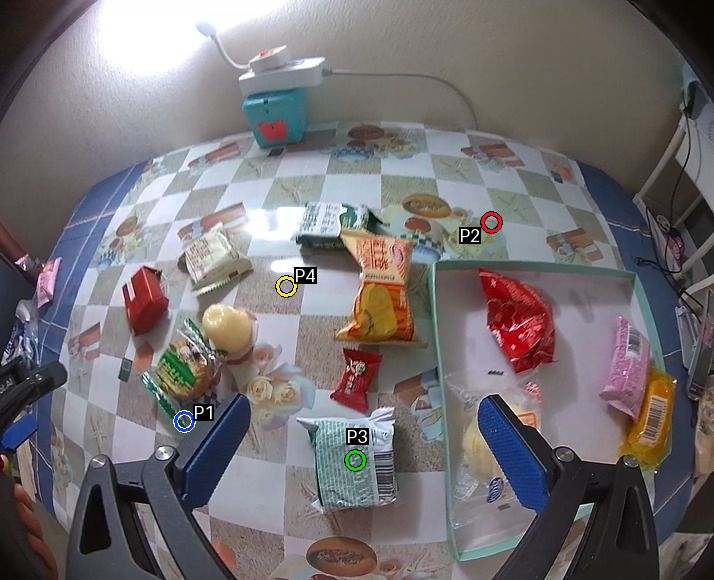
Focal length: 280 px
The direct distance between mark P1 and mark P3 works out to 0.14 m.
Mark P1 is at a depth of 0.18 m.
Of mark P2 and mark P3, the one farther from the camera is mark P2.
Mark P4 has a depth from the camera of 0.24 m.
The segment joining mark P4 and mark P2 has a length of 0.23 m.
